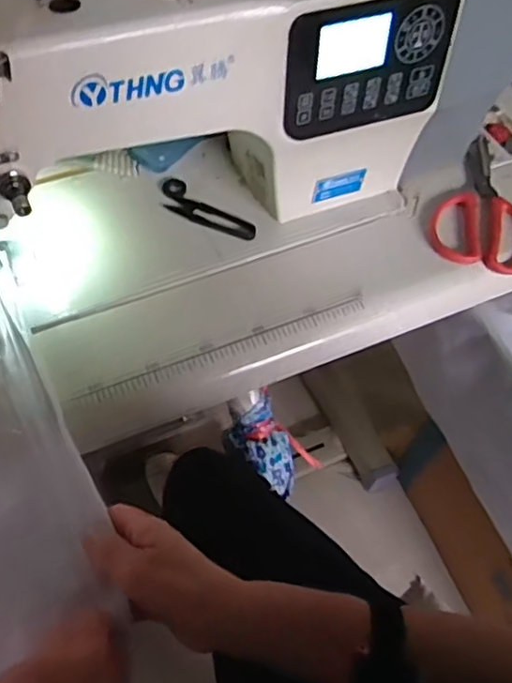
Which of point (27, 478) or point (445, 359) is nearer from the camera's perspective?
point (27, 478)

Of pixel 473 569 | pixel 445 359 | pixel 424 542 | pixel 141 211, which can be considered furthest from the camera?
pixel 424 542

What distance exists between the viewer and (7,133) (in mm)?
445

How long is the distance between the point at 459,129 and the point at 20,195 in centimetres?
48.2

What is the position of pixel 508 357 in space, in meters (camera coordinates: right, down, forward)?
(0.342, 0.023, 0.876)

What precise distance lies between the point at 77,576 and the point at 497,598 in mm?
866

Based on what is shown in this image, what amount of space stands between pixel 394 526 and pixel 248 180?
2.860ft

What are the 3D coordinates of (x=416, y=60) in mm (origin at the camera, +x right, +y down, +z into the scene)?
(134, -235, 543)

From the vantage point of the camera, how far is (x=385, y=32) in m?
0.507

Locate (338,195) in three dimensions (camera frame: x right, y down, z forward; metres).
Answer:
(0.084, -0.148, 0.650)

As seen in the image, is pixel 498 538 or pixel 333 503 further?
pixel 333 503

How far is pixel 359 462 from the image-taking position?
1.277m

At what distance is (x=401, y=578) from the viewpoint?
1274 mm

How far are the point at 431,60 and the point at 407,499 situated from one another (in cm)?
94.0

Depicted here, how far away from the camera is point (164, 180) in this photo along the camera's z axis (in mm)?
669

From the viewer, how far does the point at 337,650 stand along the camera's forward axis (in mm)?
401

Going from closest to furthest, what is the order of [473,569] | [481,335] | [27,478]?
[27,478] → [481,335] → [473,569]

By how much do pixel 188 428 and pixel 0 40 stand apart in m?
0.924

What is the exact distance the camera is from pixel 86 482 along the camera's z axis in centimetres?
48.1

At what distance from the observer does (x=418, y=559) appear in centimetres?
126.2

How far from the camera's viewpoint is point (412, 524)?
4.194 feet

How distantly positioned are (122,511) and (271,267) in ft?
1.034

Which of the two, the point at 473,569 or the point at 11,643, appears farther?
the point at 473,569
